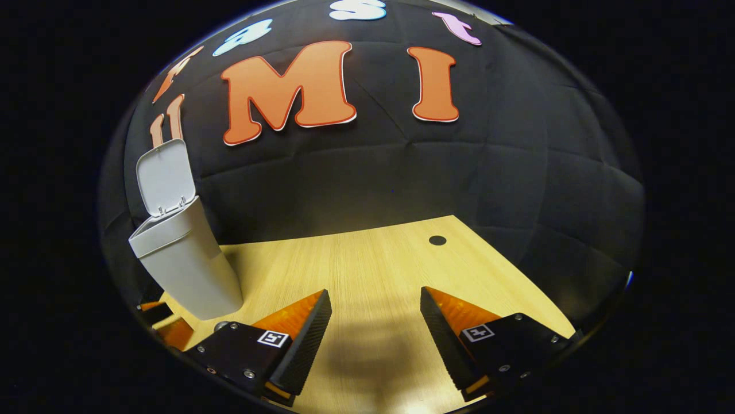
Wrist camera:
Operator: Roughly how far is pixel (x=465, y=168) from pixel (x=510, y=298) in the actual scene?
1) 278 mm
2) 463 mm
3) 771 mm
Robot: 2)
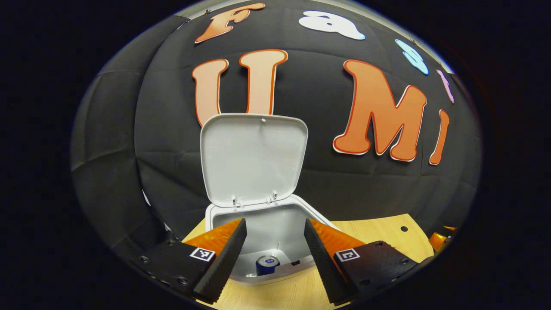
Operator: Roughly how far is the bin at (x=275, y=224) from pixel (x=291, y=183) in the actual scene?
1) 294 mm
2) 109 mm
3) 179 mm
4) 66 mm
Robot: 3)
